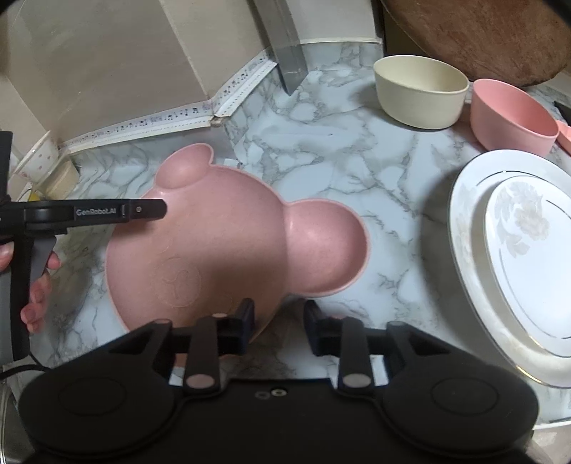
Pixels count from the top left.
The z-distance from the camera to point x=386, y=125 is 263 millimetres.
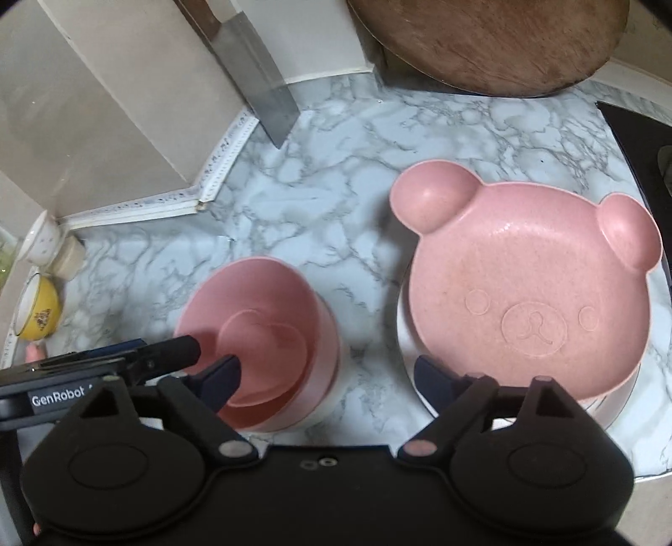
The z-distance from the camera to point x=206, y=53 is 268 millimetres.
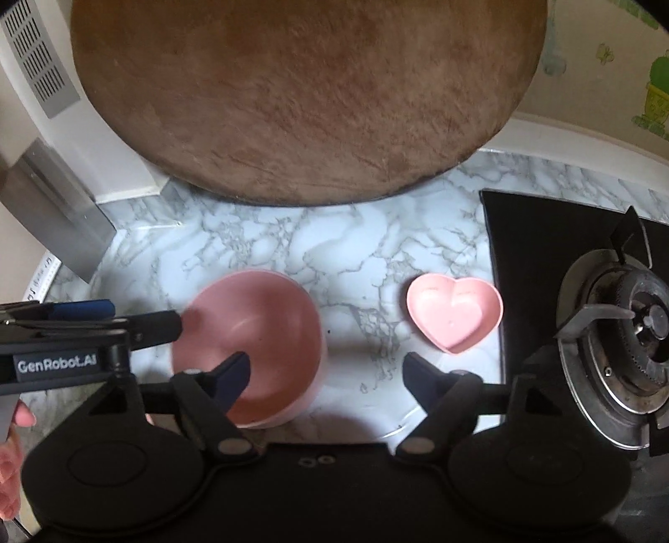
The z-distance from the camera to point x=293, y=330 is 232 millimetres.
